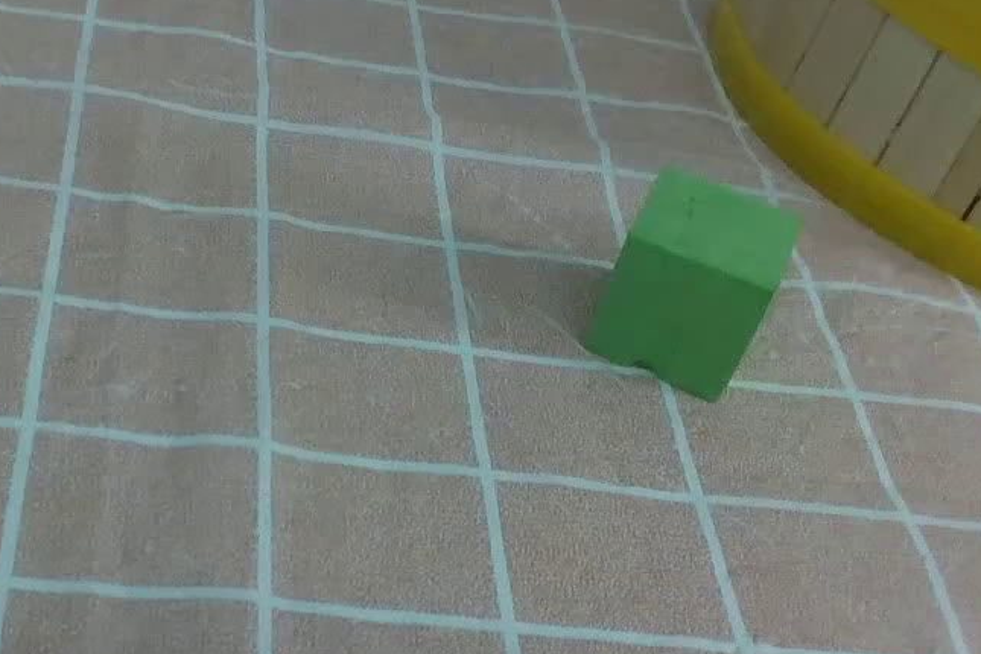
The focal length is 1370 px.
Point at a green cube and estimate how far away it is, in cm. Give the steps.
Pixel: (694, 286)
Edge pixels: (649, 372), (737, 190)
Apparent size = √((737 − 649)² + (372 − 190)²) = 202 px
Physical size ≈ 4.7 cm
Distance = focal length × physical size / apparent size = 1370 × 4.7 / 202 = 31.9 cm
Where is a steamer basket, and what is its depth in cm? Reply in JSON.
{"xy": [980, 166], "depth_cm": 36.2}
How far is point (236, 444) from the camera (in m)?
0.28
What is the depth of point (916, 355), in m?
0.35
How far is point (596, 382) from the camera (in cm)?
32.0
